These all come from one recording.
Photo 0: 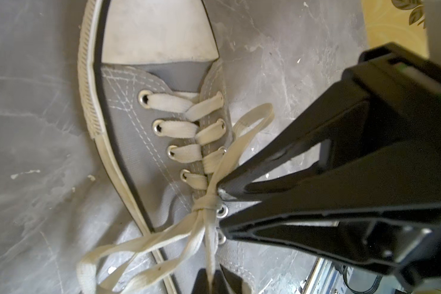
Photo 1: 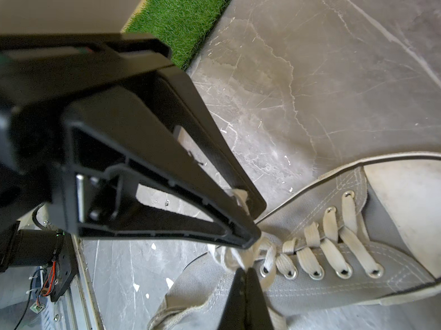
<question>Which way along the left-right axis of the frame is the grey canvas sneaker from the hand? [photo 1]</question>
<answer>right</answer>
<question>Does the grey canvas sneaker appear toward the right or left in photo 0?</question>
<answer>left</answer>
